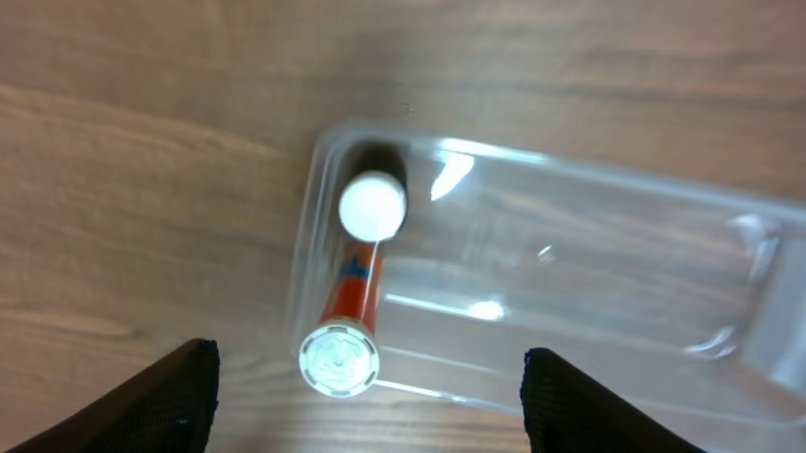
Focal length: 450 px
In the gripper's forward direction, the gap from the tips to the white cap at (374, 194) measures 0.11 meters.
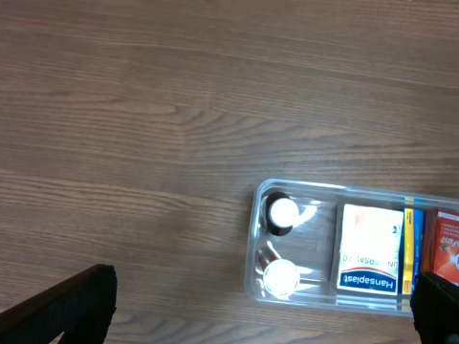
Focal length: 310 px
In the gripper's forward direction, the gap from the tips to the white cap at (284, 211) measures 0.20 meters.
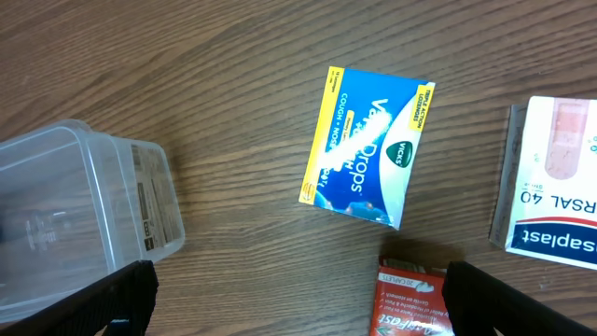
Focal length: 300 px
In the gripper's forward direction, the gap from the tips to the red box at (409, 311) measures 0.09 meters.
